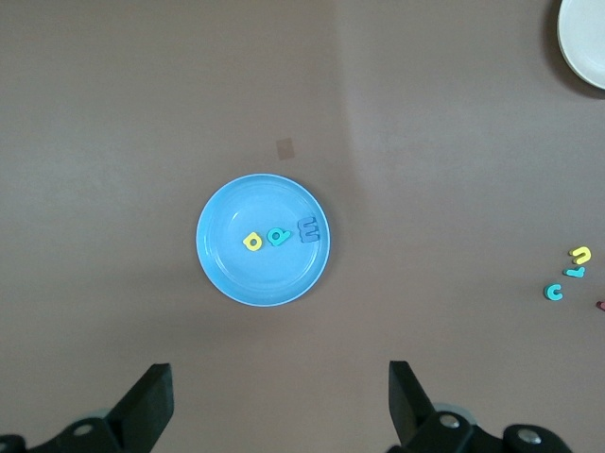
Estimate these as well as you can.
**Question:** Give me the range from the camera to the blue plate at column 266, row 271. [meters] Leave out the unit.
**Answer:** 0.564

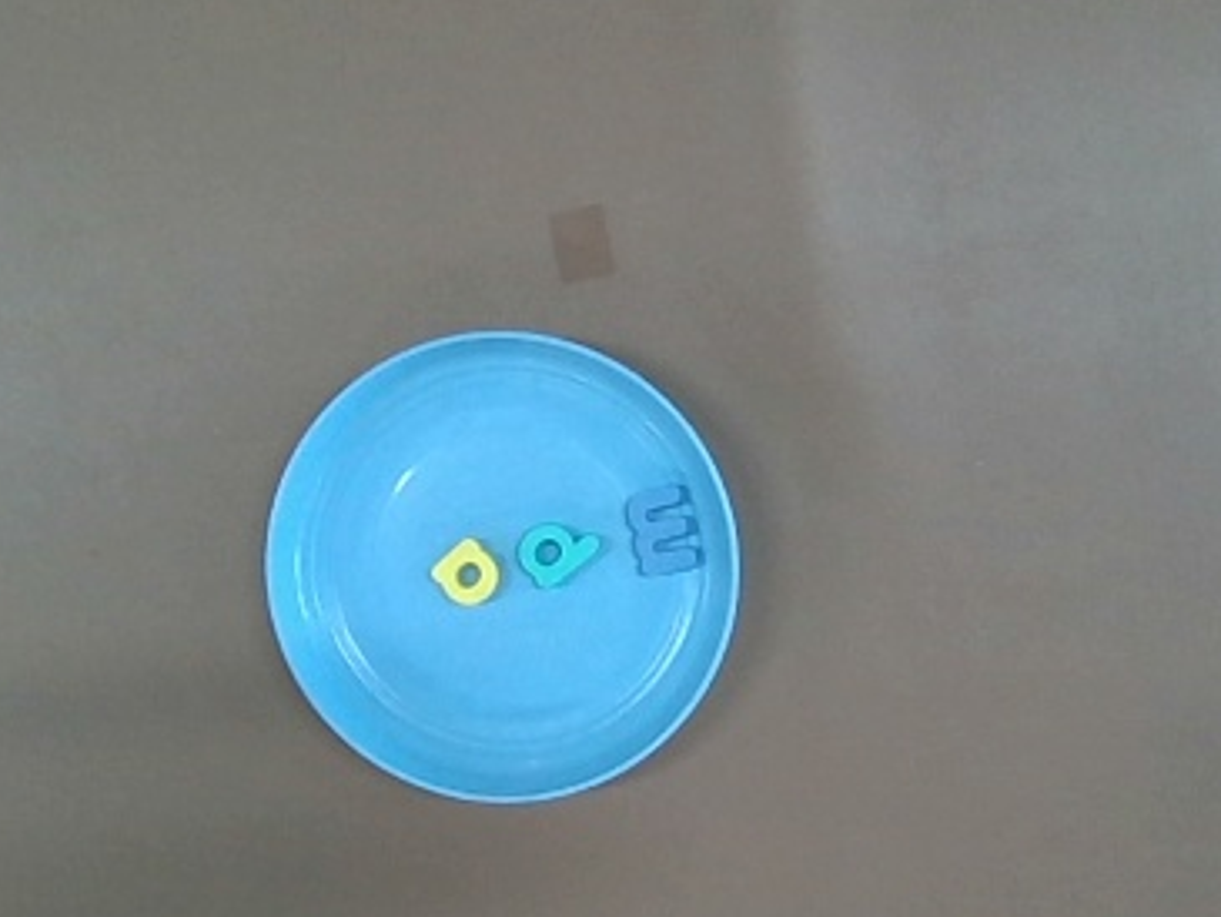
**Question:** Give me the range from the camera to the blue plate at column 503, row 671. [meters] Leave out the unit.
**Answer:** 0.564

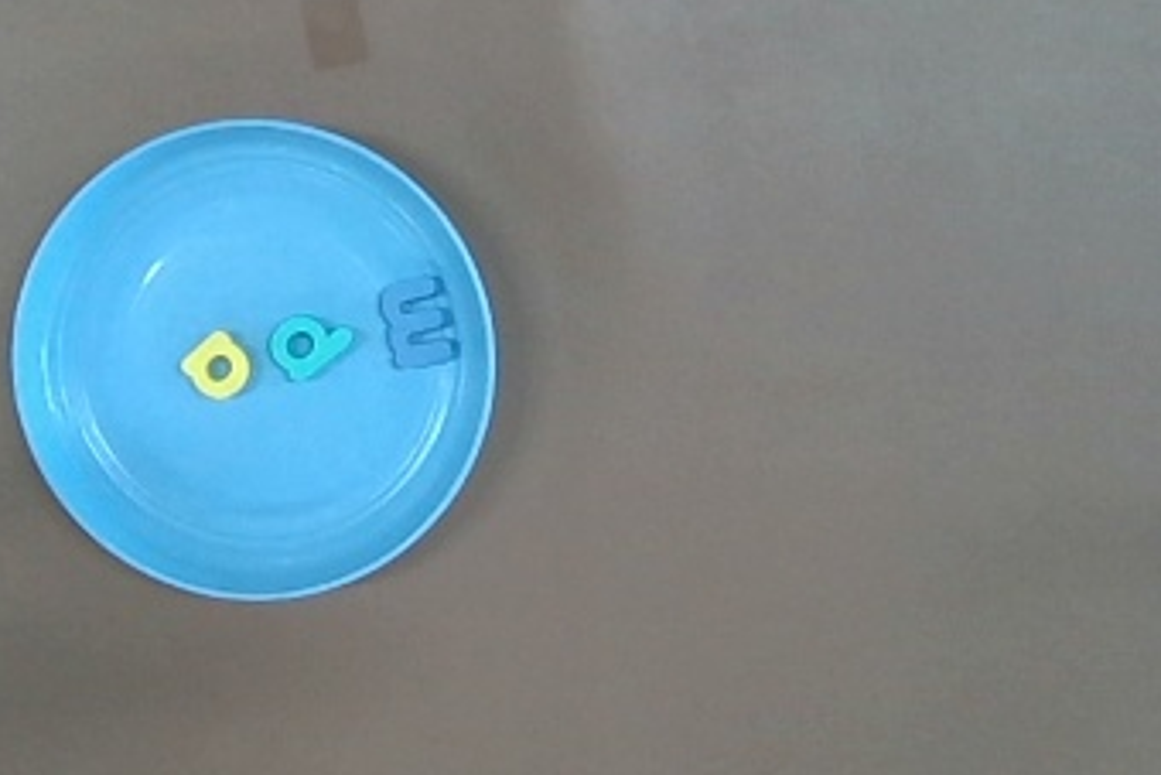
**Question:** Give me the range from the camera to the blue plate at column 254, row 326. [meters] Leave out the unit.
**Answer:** 0.558

